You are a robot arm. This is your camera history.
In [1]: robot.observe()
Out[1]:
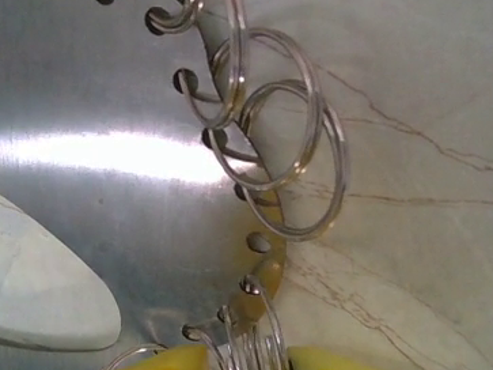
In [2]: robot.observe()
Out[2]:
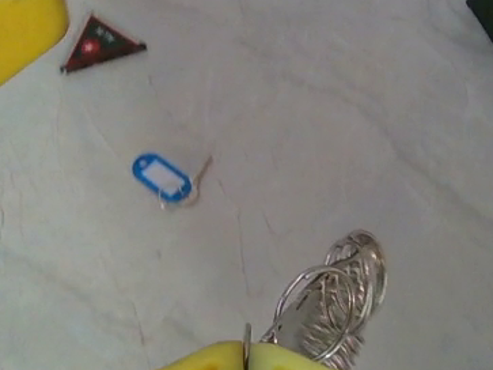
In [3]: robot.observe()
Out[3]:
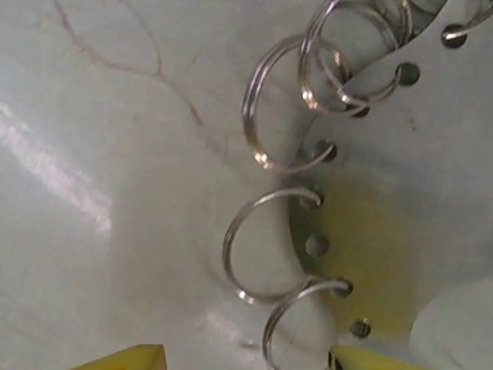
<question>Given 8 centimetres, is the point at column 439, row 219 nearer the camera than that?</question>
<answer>No</answer>
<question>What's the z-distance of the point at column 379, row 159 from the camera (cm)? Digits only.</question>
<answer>9.9</answer>
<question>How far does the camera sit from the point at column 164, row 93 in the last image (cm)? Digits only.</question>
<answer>9.6</answer>
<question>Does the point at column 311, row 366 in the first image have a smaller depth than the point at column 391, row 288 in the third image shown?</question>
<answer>Yes</answer>
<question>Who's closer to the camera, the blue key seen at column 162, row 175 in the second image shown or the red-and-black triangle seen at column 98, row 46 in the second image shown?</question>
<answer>blue key</answer>
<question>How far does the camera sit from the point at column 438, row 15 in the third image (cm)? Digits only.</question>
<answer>9.1</answer>
